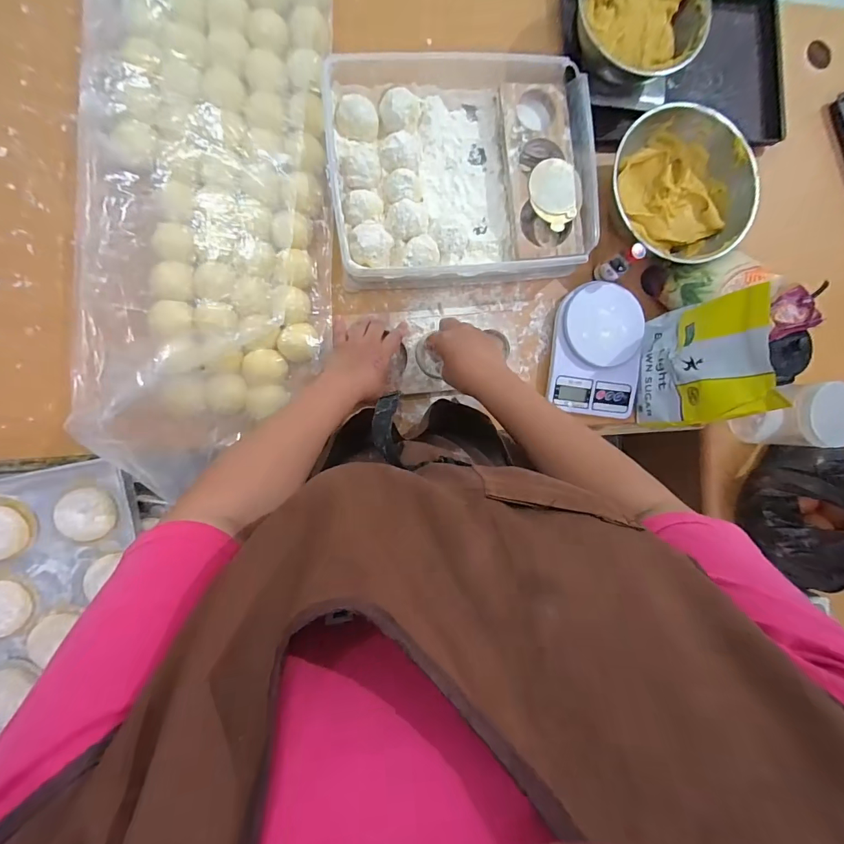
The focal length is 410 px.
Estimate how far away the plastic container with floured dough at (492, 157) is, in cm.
57.9
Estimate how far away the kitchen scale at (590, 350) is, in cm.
61.6
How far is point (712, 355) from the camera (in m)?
0.52
